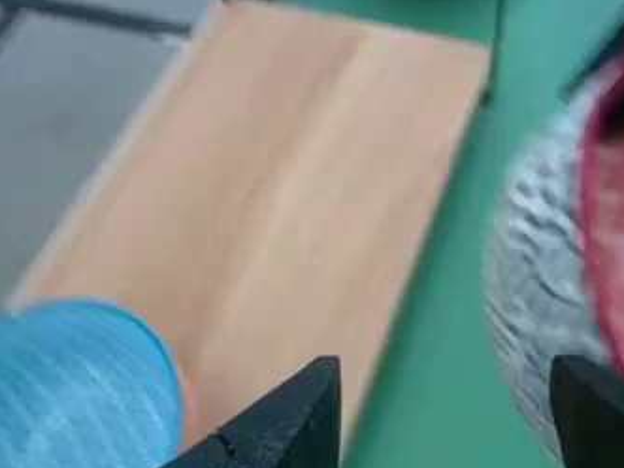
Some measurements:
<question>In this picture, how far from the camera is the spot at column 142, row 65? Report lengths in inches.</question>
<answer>Around 69.5 inches.</answer>
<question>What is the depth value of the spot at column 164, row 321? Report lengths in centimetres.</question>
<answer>Close to 34.5 centimetres.</answer>
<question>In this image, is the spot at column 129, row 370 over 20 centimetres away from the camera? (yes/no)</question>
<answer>Yes.</answer>
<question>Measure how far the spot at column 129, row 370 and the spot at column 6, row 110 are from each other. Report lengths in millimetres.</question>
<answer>It comes to 1695 millimetres.</answer>
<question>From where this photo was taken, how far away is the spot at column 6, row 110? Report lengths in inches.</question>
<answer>It's roughly 68.9 inches from the lens.</answer>
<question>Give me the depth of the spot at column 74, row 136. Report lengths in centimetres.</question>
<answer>165.7 centimetres, roughly.</answer>
